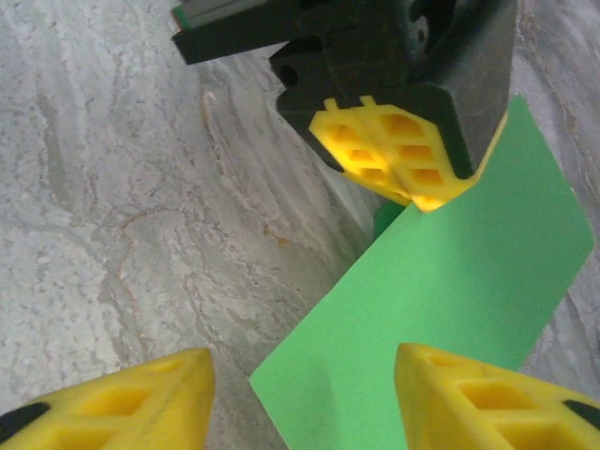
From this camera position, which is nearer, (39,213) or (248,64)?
(39,213)

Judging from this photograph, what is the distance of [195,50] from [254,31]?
0.080 feet

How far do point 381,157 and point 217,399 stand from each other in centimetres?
9.6

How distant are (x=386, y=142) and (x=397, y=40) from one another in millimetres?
34

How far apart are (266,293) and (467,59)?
10.0cm

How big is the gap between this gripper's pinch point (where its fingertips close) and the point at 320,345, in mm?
20

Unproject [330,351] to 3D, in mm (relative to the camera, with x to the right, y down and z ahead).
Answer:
(9, 39, 114)

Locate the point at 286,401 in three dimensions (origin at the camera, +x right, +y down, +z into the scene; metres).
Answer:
(-0.004, 0.052, 0.107)

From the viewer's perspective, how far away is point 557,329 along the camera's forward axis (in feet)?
0.622

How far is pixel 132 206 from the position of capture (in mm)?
133

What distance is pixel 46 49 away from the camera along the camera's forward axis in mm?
140

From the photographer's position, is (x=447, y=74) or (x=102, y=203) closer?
(x=447, y=74)

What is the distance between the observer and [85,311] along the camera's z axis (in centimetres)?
11.7

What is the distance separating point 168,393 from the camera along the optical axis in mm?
68

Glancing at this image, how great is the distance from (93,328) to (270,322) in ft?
0.194

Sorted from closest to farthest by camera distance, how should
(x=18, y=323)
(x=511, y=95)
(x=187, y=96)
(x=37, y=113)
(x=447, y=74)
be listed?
(x=447, y=74), (x=18, y=323), (x=37, y=113), (x=187, y=96), (x=511, y=95)

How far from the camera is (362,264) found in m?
0.122

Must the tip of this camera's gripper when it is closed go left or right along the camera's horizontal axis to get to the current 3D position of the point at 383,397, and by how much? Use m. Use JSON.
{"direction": "right", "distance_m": 0.026}

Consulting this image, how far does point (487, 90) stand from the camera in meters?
0.095

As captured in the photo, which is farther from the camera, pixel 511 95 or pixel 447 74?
pixel 511 95

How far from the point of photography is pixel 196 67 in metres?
0.162

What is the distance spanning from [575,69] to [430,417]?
327 millimetres

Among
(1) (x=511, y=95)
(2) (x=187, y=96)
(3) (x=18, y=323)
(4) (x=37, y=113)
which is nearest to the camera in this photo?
(3) (x=18, y=323)

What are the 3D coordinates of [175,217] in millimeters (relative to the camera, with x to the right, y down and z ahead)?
(-47, -3, 137)

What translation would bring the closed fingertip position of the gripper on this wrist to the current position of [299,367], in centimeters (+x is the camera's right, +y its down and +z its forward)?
(-0.2, 0.7, 1.6)

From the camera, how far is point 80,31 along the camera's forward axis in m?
0.147

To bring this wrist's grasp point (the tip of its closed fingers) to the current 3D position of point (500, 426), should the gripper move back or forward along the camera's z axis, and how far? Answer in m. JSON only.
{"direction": "back", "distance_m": 0.036}
